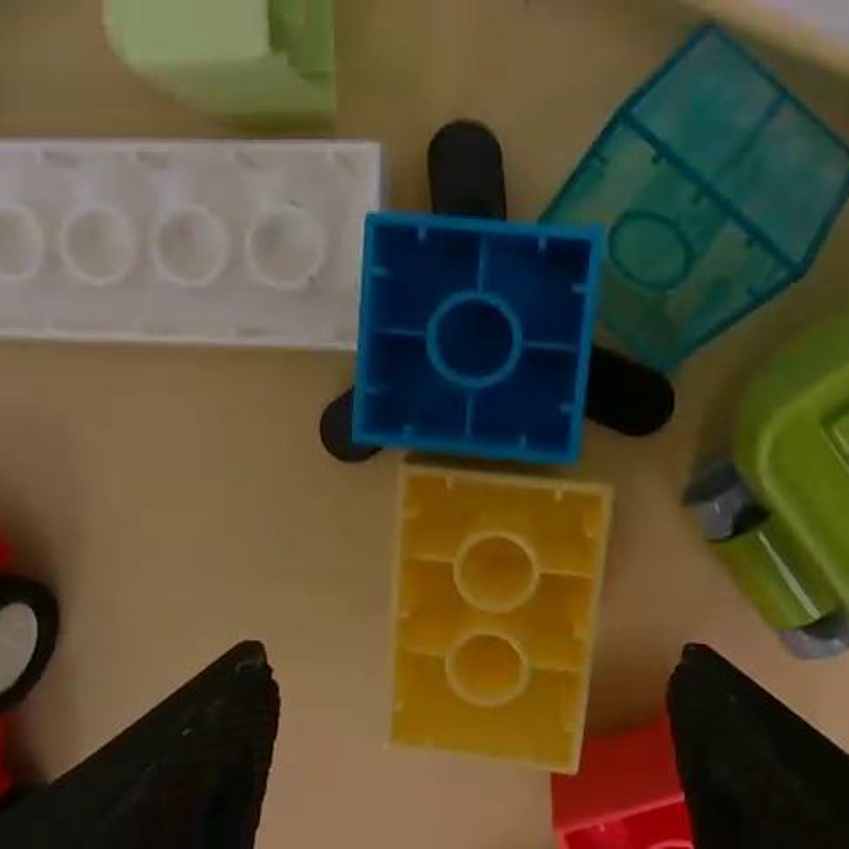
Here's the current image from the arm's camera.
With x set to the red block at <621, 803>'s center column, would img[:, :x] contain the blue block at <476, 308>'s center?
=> yes
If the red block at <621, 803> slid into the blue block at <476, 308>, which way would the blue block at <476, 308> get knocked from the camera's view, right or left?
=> left
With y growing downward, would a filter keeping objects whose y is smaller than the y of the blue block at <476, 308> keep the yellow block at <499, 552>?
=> no
